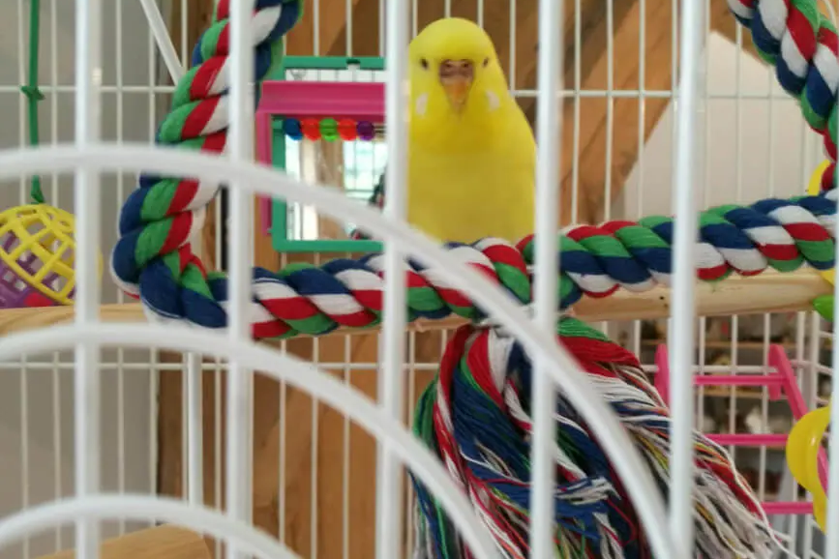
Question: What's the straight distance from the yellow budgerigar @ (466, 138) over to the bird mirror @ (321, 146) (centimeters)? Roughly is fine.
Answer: 9

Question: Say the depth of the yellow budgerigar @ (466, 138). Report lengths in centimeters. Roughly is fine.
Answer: 37

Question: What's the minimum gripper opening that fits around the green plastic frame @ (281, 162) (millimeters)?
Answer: 63

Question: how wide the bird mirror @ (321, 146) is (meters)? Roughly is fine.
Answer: 0.06

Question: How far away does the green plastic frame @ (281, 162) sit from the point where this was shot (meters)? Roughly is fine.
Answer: 0.42

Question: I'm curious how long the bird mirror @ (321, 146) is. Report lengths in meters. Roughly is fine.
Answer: 0.09

